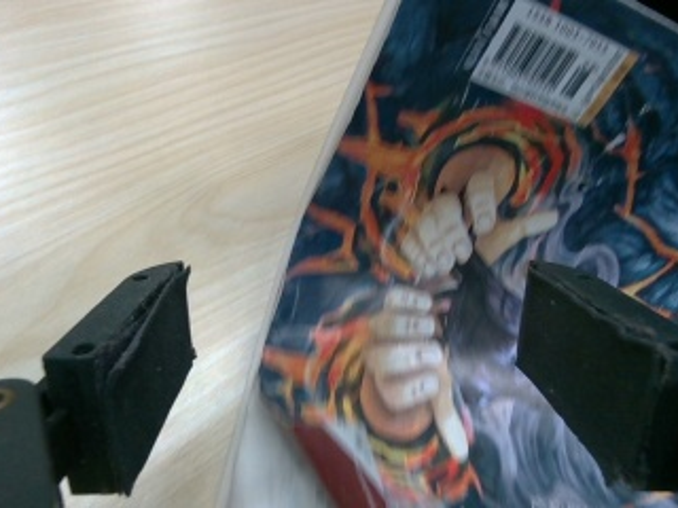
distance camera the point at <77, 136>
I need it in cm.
19.2 centimeters
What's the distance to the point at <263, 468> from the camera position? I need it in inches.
5.3 inches
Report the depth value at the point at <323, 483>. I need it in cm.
13.6 centimeters
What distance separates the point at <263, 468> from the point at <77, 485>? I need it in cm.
7.6 centimeters
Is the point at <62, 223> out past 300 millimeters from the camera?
nope
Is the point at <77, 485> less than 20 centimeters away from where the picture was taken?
yep
